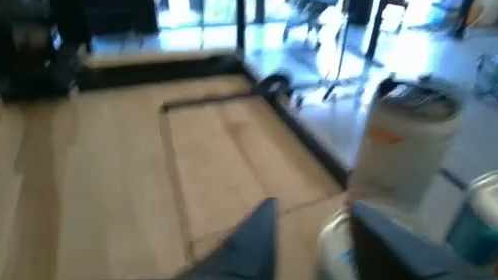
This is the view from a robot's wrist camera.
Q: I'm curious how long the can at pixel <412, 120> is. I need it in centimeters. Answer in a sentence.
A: The overall length of the can at pixel <412, 120> works out to 8.7 centimetres.
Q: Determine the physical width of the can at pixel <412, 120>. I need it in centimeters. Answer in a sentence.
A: A gripper closing on the can at pixel <412, 120> needs an opening of about 4.9 centimetres.
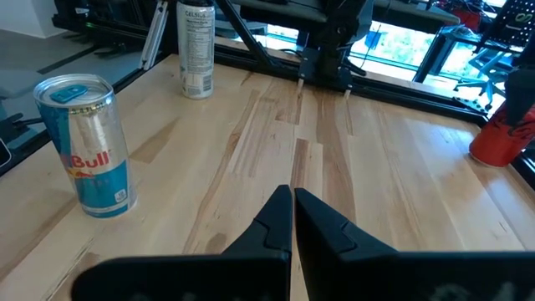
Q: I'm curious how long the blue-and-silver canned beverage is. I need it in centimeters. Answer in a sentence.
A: The overall length of the blue-and-silver canned beverage works out to 13.8 centimetres.
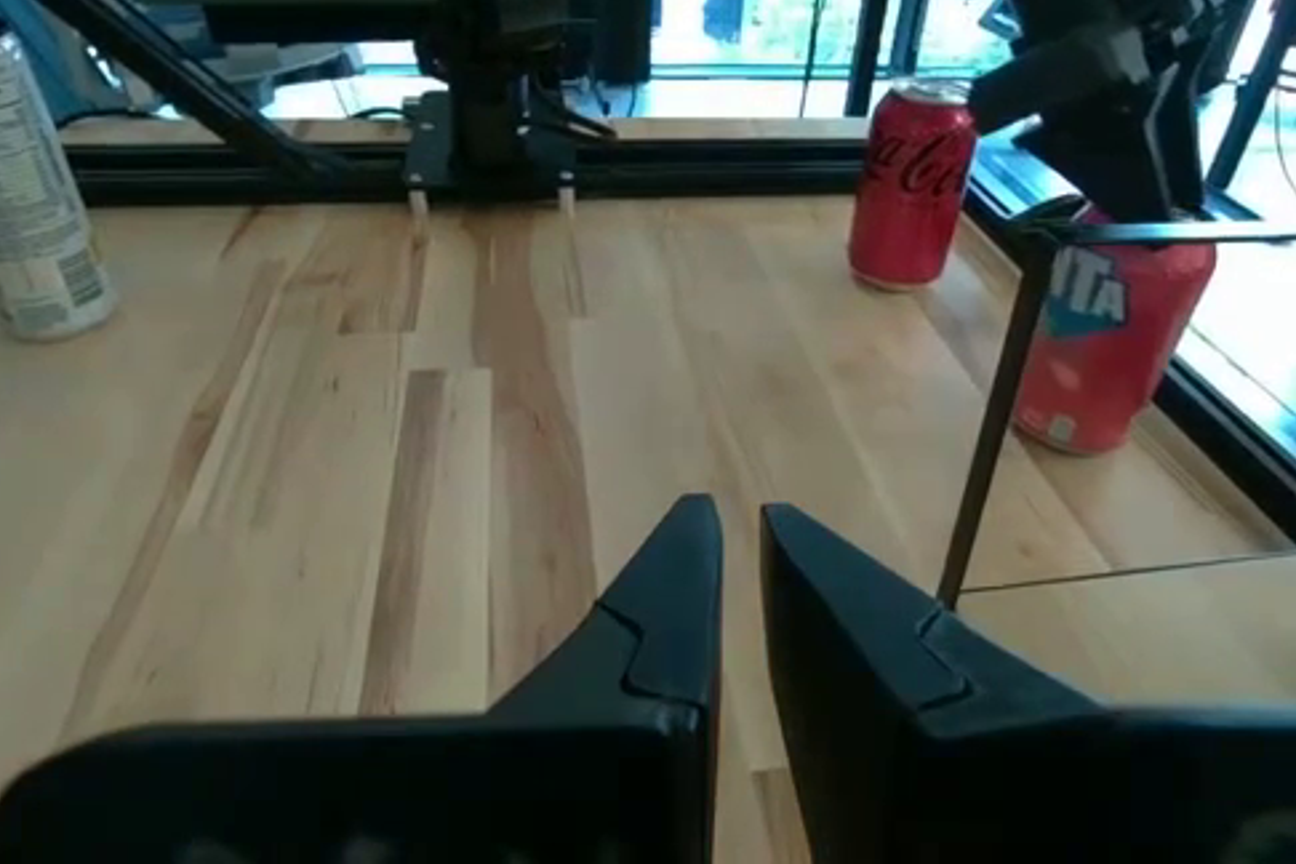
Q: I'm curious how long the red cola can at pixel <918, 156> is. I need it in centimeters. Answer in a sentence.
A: The overall length of the red cola can at pixel <918, 156> works out to 13.0 centimetres.
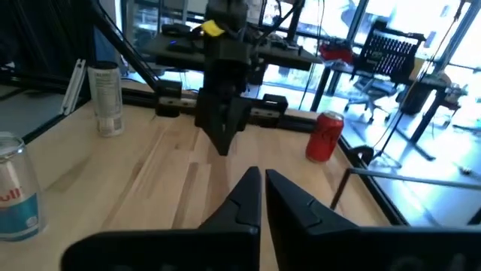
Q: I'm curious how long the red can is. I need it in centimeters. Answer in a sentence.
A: The overall length of the red can works out to 12.7 centimetres.
